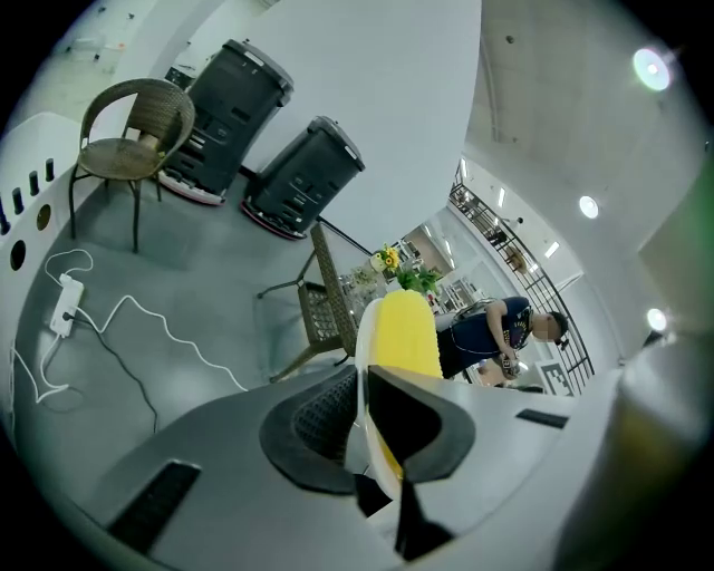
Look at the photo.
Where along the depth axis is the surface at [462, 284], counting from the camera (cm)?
Depth: 454.3 centimeters.
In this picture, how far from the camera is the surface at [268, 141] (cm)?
Maybe 131.5 centimeters.
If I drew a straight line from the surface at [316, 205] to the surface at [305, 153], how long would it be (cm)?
~47.7 centimeters
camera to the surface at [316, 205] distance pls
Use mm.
I'd estimate 1452 millimeters.
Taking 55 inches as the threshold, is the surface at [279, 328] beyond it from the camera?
No.
